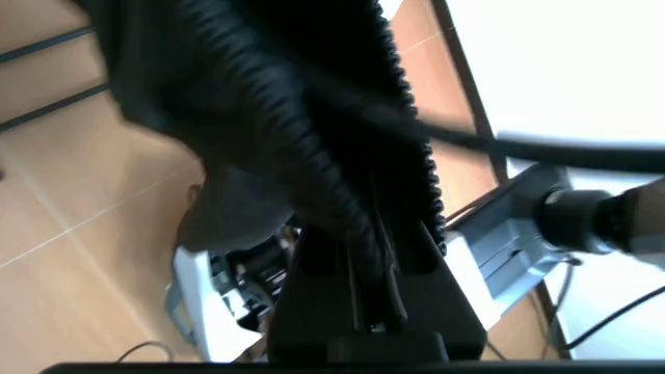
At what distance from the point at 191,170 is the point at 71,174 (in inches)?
13.57

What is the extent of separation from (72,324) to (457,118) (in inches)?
67.03

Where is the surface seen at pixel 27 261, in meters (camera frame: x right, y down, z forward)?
(-0.891, 0.221, 0.992)

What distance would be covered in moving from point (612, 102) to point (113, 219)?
173.4 centimetres

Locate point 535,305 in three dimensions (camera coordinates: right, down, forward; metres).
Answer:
(1.316, 0.760, 2.133)

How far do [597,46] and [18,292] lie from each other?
1977mm

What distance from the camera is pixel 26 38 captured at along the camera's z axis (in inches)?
37.82

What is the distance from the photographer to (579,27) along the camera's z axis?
1131mm

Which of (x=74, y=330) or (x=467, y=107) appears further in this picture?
(x=467, y=107)

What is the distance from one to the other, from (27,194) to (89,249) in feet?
0.757

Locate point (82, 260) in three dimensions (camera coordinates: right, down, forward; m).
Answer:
(-0.768, 0.230, 1.046)

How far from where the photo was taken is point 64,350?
3.398ft

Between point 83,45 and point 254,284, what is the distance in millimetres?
886

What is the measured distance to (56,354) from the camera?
1027mm

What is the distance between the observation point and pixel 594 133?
4.176 feet

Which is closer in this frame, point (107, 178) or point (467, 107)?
point (107, 178)

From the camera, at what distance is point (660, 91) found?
1056 millimetres

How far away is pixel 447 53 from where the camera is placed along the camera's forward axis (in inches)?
62.05

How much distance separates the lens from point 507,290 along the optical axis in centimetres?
47.1

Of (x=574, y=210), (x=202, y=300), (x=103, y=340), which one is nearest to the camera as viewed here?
(x=574, y=210)

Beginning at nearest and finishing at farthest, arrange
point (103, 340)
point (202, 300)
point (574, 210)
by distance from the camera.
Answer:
point (574, 210) < point (202, 300) < point (103, 340)

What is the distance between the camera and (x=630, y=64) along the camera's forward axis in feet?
3.545

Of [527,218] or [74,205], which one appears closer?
[527,218]
